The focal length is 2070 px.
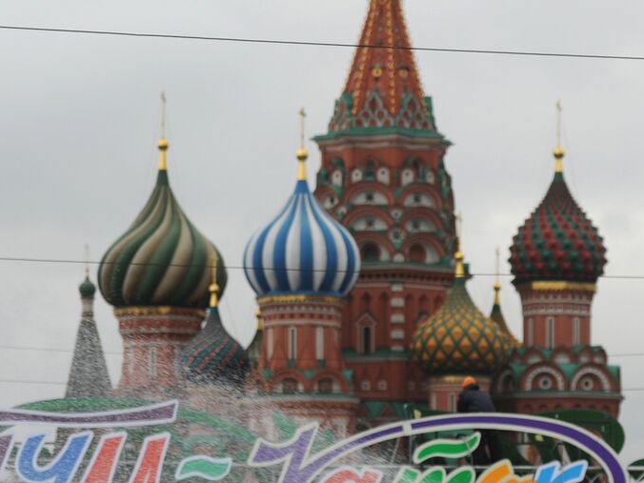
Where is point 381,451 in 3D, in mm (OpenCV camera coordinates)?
(1420, 5005, 49292)

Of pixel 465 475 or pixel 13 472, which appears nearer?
pixel 13 472

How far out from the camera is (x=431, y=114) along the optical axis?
67352mm

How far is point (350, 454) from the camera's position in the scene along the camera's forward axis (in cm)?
3309

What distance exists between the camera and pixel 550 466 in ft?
119

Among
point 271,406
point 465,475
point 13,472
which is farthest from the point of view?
point 271,406

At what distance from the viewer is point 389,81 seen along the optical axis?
67.2m

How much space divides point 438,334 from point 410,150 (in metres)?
6.77

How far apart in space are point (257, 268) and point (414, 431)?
24.7m

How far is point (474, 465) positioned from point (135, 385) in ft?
76.7

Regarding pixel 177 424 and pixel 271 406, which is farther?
pixel 271 406

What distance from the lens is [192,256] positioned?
6804 cm

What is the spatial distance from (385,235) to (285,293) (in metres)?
5.95

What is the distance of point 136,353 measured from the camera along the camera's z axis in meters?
67.3

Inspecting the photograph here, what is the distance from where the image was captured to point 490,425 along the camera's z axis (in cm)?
3643

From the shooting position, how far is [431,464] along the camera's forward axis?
45.4 meters

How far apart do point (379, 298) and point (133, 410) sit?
33.5 meters

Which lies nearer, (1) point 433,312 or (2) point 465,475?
(2) point 465,475

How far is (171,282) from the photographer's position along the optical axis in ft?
221

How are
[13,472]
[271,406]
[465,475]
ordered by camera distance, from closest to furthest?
[13,472] < [465,475] < [271,406]

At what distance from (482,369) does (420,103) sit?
951 cm

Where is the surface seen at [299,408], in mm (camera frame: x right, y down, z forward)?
(-647, 4816, 59733)

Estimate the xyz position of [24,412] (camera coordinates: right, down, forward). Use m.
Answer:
(-4.67, 2.68, 32.65)
